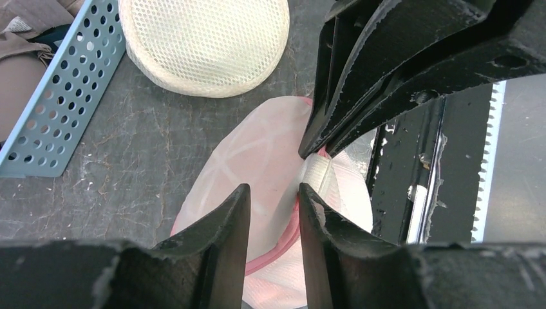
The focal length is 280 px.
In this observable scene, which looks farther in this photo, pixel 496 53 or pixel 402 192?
pixel 402 192

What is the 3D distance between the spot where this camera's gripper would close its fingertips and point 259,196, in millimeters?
23

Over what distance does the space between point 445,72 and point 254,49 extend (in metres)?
0.217

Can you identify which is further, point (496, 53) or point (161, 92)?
point (161, 92)

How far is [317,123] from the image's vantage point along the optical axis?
0.511 ft

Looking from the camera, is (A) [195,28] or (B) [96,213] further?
(B) [96,213]

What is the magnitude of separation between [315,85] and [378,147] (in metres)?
0.178

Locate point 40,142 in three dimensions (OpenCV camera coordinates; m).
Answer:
(-0.218, -0.012, 0.253)

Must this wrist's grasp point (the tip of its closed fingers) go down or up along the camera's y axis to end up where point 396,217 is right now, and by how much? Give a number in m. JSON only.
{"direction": "down", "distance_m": 0.049}

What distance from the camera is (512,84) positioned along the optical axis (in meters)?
0.327

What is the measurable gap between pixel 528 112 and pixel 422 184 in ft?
0.516

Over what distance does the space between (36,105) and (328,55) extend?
0.246 meters

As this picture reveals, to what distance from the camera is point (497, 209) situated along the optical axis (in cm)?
30.0

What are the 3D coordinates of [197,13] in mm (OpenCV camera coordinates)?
(-76, -136, 264)

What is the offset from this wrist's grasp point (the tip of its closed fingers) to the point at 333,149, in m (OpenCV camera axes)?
(0.033, -0.022, 0.004)

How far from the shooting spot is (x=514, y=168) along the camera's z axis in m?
0.309

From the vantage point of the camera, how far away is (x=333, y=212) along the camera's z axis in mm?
101

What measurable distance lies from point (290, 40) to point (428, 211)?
0.249m

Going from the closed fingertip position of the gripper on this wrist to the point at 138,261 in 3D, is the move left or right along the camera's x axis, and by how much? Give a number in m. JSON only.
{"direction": "left", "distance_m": 0.017}

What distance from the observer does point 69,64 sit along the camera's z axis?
0.251m

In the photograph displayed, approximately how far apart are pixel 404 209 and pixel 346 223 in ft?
0.790

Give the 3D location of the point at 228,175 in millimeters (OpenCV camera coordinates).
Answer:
(-33, 14, 190)

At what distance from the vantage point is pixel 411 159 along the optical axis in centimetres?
31.0

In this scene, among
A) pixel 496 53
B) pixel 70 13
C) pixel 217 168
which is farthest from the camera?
pixel 70 13

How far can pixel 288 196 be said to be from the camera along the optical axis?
158mm

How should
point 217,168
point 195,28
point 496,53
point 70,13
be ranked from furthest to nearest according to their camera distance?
point 70,13
point 195,28
point 217,168
point 496,53

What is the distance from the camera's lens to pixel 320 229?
8.6 cm
